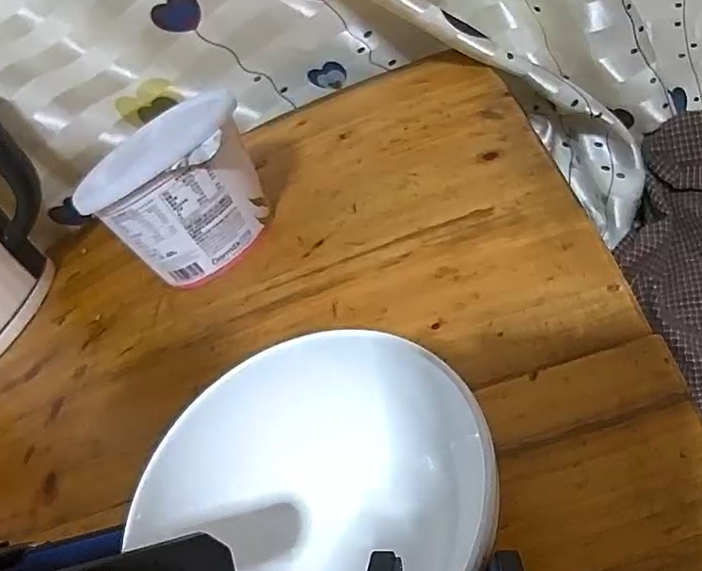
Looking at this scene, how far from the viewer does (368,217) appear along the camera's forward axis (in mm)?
338

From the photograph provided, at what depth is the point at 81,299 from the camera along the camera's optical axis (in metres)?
0.457

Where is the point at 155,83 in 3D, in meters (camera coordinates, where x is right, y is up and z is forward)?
(-0.200, 0.212, 0.544)

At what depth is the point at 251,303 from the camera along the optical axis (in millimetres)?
326

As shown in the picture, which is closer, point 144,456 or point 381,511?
point 381,511

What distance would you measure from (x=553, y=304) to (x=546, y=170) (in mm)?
105

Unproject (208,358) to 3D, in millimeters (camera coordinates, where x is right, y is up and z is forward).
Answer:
(-78, -37, 308)

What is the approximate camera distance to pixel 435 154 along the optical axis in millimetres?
362

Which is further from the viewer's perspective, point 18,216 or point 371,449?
point 18,216

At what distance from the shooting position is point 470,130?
36.9 cm

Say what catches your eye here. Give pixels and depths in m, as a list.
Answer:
- white plate (326, 459): 0.179 m

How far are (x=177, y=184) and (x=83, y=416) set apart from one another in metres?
0.151

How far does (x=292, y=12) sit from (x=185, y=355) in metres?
0.359

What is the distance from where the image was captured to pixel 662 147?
19.97 inches

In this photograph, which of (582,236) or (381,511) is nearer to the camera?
(381,511)

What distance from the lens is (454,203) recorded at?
31.4 cm

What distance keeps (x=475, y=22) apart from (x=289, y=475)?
1.552 ft

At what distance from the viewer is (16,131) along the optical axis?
1.581 feet
